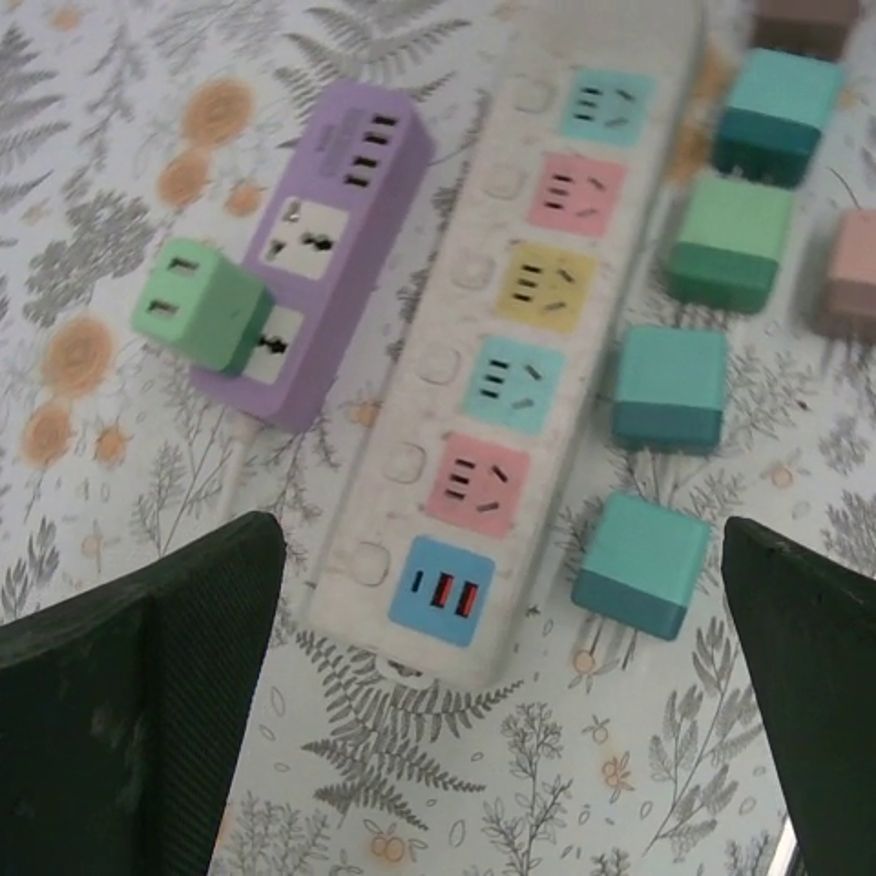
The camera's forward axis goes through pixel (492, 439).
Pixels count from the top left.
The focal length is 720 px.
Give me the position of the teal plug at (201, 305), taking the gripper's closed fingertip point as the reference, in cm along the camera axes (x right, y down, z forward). -11.0, -6.9, 11.7
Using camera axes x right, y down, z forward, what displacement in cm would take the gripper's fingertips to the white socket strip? 4.4, -17.5, 15.3
